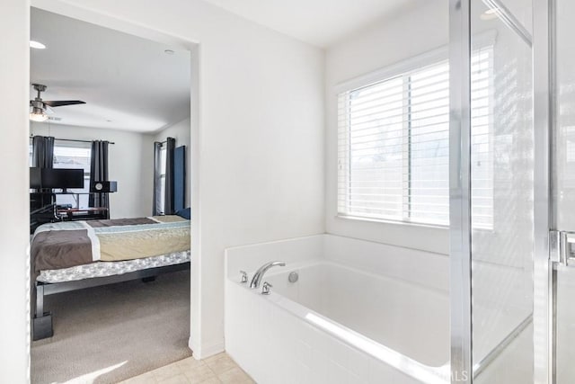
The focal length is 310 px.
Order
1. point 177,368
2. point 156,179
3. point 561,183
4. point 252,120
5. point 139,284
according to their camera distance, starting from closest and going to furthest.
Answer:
1. point 561,183
2. point 177,368
3. point 252,120
4. point 139,284
5. point 156,179

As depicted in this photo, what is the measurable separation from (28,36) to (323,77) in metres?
2.13

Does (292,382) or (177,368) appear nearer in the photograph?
(292,382)

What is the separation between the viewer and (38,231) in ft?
10.8

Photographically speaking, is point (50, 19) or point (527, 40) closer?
point (527, 40)

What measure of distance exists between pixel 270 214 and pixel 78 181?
5257 millimetres

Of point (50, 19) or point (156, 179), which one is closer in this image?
point (50, 19)

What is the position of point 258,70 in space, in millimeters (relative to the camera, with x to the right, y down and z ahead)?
(-225, -936, 2398)

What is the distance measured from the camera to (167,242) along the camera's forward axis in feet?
10.4

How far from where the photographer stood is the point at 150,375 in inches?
75.8

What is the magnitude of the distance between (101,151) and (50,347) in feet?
17.8

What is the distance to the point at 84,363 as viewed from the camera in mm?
2062

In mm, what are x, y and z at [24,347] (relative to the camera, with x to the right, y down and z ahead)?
(-1312, 776, 1551)

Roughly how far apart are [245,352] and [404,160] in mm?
1725

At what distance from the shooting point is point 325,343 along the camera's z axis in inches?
56.5

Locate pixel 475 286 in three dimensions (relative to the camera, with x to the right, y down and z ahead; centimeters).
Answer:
(59, 30, 98)

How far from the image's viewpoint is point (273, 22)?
237cm

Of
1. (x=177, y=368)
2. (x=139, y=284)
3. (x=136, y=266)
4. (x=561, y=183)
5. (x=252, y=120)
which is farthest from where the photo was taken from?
(x=139, y=284)

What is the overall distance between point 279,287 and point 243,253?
404 millimetres

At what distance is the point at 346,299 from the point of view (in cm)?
253

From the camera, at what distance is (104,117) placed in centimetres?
577

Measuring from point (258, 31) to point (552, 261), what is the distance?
2307 mm

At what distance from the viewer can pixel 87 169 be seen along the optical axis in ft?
22.1
